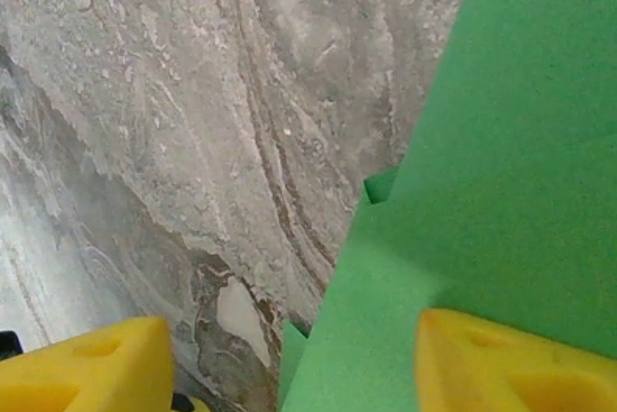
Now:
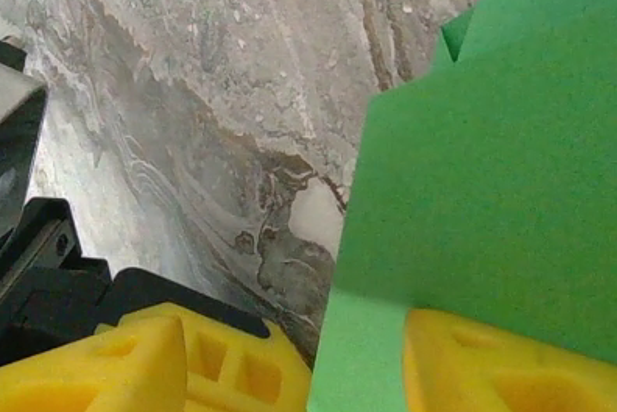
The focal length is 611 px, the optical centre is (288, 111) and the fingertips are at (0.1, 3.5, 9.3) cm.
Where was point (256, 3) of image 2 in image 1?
[170, 113]
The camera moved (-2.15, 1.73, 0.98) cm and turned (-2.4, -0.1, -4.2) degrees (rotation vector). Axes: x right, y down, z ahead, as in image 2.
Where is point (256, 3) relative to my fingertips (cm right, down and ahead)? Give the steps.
Match in image 1: (170, 113)
Lens distortion: small
Without the rotation = (170, 113) rotated by (2.4, 0.1, 4.2) degrees = (172, 79)
Shift in x = 172 - 256 = -84 px
Pixels from centre = 172 - 288 = -116 px
Depth = (focal length × move right - pixels from centre × move ahead) / shift = (611 × (-2.15) - (-116) × 0.98) / (-84) = (-1313.65 - (-113.68)) / (-84) = -1199.97 / (-84) = 14.3 cm
Right of the camera = (x - centre x) × depth / focal length = (256 - 288) × 14.3 / 611 = -0.7 cm
Down from the camera = (y - centre y) × depth / focal length = (3 - 111) × 14.3 / 611 = -2.5 cm
From the fingertips = (right, down, depth) - fingertips = (-0.7, -2.5, 14.3) - (0.1, 3.5, 9.3) = (-0.8, -6.0, 5.0) cm
Is that point where the fingertips would close? no
